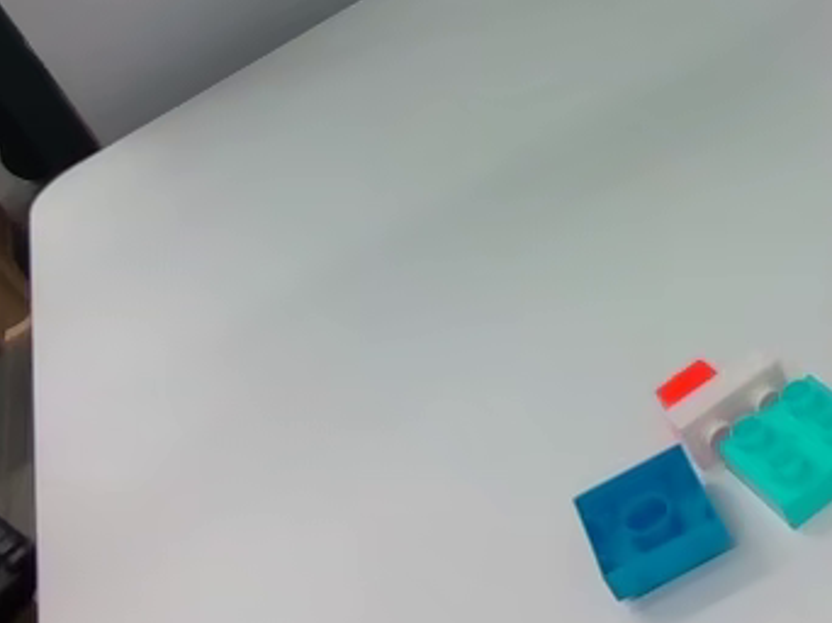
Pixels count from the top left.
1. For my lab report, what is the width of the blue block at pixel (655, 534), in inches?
about 1.2 inches
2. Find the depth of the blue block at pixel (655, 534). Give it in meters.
about 0.357 meters
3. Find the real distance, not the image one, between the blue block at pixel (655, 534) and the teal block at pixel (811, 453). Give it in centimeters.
about 4.3 centimeters
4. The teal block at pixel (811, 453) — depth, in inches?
about 14.2 inches
